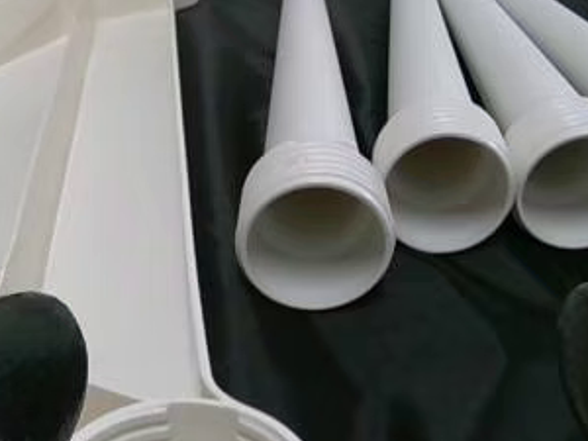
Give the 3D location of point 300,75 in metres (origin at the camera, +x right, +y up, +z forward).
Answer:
(0.003, 0.060, 0.337)

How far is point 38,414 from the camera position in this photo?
0.08 m

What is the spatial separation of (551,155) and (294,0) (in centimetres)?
21.4

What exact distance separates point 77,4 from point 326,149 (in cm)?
23.3

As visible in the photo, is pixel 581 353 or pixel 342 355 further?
pixel 342 355

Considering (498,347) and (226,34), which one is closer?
(498,347)

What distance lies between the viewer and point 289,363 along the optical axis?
227 millimetres

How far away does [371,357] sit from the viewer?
0.23m

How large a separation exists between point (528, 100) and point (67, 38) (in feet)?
0.84

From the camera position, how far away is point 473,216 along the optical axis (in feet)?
0.93

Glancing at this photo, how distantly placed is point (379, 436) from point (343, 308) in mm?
59

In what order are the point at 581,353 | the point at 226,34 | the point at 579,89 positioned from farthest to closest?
the point at 226,34 → the point at 579,89 → the point at 581,353

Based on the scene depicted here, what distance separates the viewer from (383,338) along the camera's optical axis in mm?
240

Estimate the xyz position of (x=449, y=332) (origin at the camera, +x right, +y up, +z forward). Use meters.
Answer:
(0.047, -0.034, 0.243)

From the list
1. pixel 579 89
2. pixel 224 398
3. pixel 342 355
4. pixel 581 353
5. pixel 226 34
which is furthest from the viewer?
pixel 226 34

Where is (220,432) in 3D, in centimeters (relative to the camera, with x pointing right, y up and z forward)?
(-1.5, -4.3, 16.0)

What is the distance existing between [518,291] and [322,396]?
0.09 meters

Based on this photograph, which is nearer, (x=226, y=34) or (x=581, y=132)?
(x=581, y=132)

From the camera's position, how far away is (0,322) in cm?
8.3

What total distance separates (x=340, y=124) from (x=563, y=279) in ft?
0.30

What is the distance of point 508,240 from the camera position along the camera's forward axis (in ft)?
0.97

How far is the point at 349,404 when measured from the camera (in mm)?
212

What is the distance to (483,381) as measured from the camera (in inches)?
8.76
